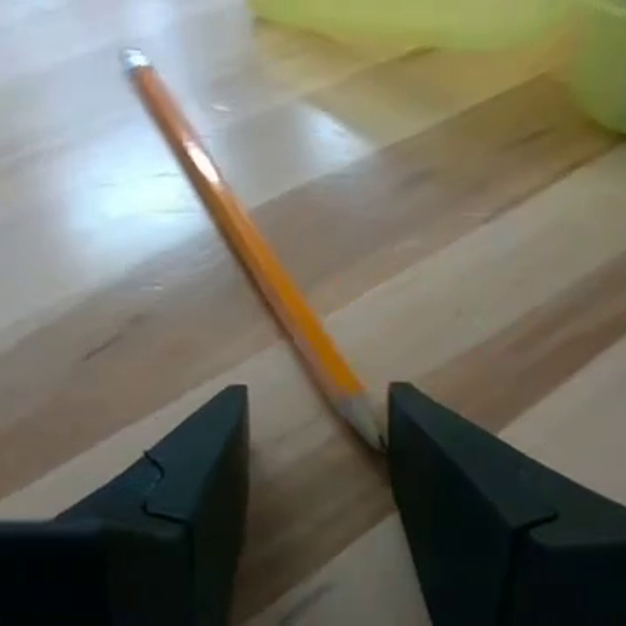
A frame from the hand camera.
[request] Which way must you shift to be aligned with the orange pencil near [233, 228]: left or right?
[reply] left
[request] Where does the orange pencil near [233, 228] lie vertically with respect to the gripper's line of approach, according to the wrist camera in centimeters? Positive means down.
[reply] -3.0
[request] Find the depth of the orange pencil near [233, 228]. Give it in centimeters.
[reply] 13.2
